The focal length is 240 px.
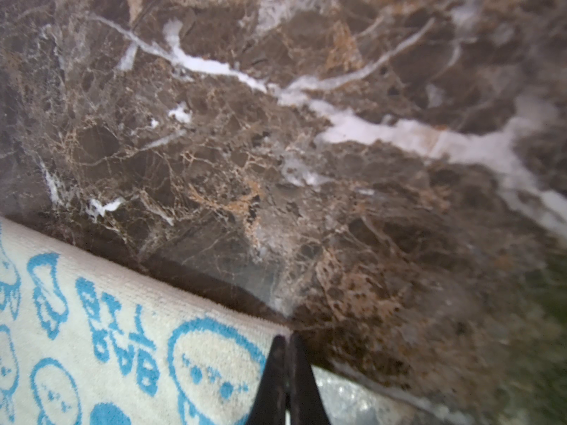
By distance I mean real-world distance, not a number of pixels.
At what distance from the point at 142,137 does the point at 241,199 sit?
6.2 centimetres

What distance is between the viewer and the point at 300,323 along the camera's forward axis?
0.315 ft

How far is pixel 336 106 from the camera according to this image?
3.28 inches

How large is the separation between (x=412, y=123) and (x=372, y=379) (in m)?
0.09

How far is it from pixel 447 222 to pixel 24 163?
0.779 ft

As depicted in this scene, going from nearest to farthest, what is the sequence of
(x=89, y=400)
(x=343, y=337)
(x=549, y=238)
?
(x=549, y=238), (x=343, y=337), (x=89, y=400)

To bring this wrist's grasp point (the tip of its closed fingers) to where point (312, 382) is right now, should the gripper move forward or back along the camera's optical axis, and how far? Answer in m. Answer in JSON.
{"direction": "back", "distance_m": 0.026}

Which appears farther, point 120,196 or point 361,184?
point 120,196

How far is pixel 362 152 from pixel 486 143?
0.114ft

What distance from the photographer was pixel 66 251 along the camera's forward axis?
0.451 feet

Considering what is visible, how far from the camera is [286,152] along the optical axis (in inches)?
3.60

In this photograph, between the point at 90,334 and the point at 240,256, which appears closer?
the point at 240,256

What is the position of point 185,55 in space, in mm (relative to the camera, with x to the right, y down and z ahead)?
(-43, -64, 104)

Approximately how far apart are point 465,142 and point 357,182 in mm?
33

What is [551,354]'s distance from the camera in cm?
6.8

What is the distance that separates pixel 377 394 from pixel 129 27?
183mm

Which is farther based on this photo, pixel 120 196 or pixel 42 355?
pixel 42 355

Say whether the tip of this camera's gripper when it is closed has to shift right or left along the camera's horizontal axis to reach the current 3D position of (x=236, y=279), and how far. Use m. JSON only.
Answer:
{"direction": "left", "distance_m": 0.021}

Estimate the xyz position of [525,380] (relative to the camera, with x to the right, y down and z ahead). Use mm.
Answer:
(73, 48, 71)

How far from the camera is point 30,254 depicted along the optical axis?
14.6 centimetres

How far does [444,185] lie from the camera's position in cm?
7.4

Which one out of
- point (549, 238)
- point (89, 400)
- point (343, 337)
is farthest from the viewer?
point (89, 400)

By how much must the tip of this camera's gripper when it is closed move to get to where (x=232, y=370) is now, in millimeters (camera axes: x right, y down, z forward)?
(-22, 12, 7)

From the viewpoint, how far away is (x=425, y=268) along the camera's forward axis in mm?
78

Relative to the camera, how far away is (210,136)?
10.3 centimetres

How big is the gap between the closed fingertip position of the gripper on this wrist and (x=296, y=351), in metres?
0.02

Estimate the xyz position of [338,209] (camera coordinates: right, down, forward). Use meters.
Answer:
(0.020, -0.001, 0.086)
